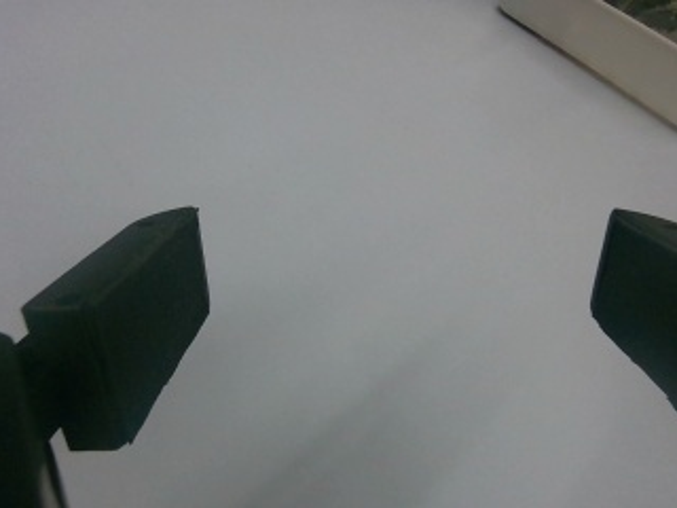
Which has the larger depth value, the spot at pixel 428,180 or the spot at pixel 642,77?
spot at pixel 642,77
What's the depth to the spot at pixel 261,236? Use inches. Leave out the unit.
8.5
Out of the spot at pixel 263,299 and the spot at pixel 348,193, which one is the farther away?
spot at pixel 348,193
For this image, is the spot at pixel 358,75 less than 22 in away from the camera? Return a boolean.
True
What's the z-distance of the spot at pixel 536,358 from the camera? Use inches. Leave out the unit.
7.7
